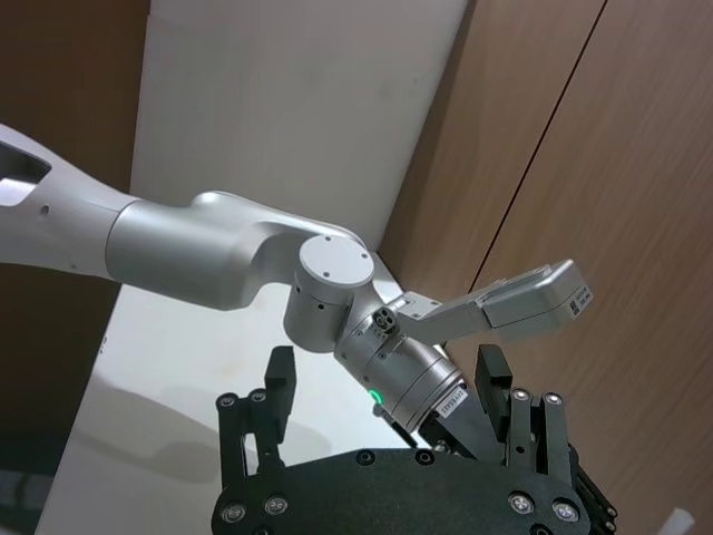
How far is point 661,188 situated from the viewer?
433mm

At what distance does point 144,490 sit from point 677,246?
1.741 feet

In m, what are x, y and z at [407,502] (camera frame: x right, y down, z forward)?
(0.011, 0.054, 0.100)

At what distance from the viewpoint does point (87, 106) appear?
71.2 cm

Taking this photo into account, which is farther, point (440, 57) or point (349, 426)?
point (440, 57)

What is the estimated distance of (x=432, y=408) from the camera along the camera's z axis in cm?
30.3

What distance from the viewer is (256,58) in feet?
2.426

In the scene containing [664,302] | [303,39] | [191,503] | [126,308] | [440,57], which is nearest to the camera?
[191,503]

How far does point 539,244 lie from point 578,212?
69 millimetres

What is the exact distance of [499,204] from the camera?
653 mm

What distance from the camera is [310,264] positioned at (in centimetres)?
30.5

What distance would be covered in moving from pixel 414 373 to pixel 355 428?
0.244 m

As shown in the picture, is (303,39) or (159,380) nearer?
(159,380)

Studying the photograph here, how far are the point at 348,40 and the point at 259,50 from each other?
15.4 cm

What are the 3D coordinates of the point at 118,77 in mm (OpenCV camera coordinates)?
(-384, -305, 701)

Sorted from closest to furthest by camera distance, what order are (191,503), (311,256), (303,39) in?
1. (311,256)
2. (191,503)
3. (303,39)

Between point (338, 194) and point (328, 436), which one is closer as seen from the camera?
point (328, 436)

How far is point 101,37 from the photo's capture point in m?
0.667

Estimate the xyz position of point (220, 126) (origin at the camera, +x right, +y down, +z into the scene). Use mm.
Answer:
(-245, -251, 784)

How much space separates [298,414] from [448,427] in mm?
257

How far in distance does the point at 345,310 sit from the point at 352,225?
2.128 feet

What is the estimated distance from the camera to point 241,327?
2.014 feet

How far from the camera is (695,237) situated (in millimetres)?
398
